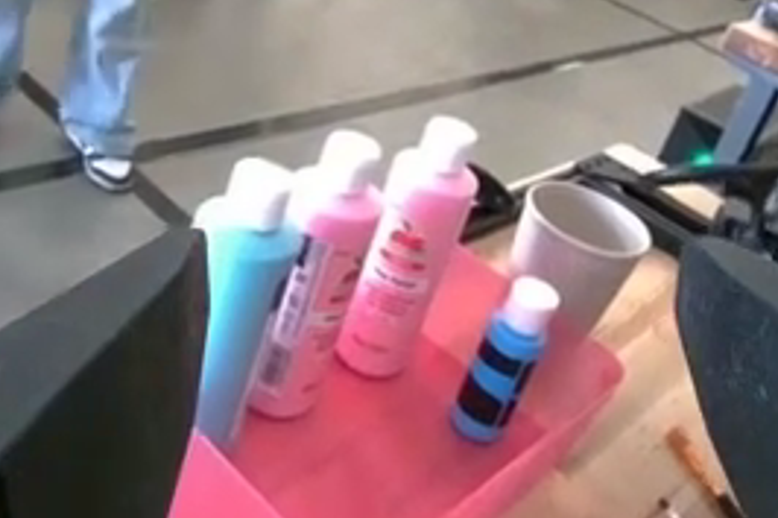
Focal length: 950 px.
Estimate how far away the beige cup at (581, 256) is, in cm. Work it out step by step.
Actual size ~ 7.7 cm
Opposite edges: (521, 214), (624, 286)
Size in the image = sqrt((624 - 521)**2 + (286 - 214)**2) = 126 px
Distance from the camera = focal length * actual size / size in the image = 950 * 7.7 / 126 = 58.1 cm
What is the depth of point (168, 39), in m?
3.13
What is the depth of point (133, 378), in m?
0.08
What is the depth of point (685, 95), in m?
4.11
